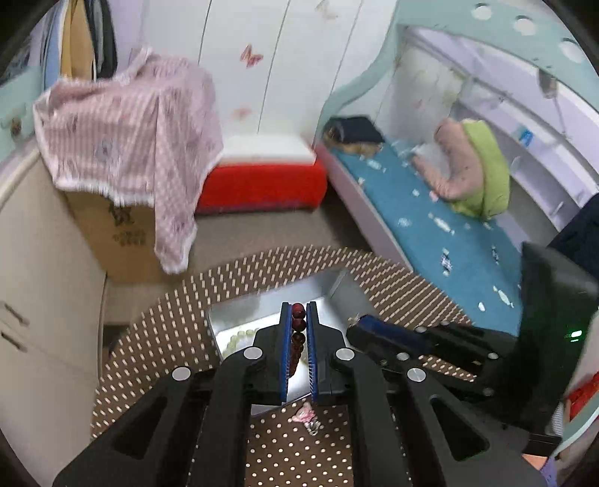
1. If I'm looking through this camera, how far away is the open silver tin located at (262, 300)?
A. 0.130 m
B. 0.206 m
B.
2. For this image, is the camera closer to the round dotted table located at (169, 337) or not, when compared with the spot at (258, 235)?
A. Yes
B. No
A.
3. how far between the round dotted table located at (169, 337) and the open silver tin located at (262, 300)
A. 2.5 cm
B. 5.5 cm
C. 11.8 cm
C.
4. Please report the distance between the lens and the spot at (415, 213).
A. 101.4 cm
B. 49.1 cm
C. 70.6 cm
A.
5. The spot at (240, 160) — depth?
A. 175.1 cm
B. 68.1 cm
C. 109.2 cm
C.
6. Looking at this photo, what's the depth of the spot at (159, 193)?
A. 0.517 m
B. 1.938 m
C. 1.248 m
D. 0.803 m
A.
